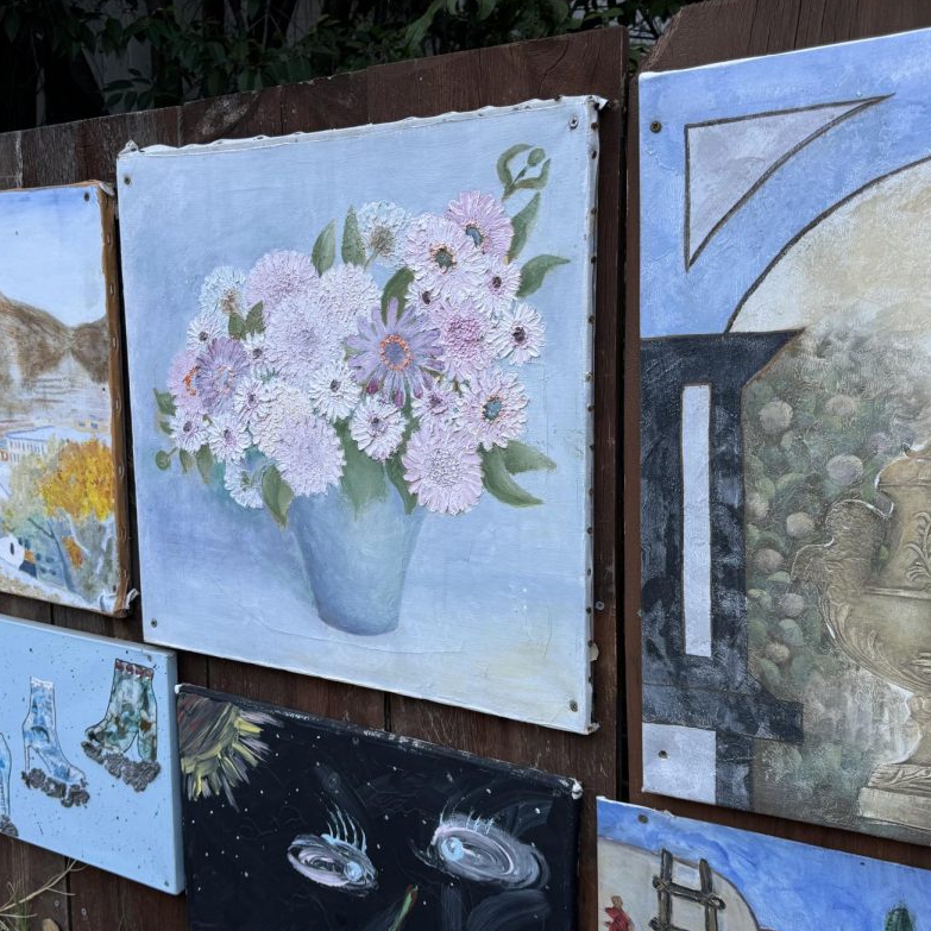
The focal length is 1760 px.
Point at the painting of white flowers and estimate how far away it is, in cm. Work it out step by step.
Location: (371, 401)
Endpoints: (341, 131), (406, 692)
Span in pixels = sqrt((406 - 341)**2 + (692 - 131)**2) = 565 px
Physical span ~ 72.2 cm
Depth = focal length * physical span / span in pixels = 1760 * 72.2 / 565 = 224.9 cm
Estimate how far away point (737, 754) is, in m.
2.028
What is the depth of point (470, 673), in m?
2.217
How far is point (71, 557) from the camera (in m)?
2.644
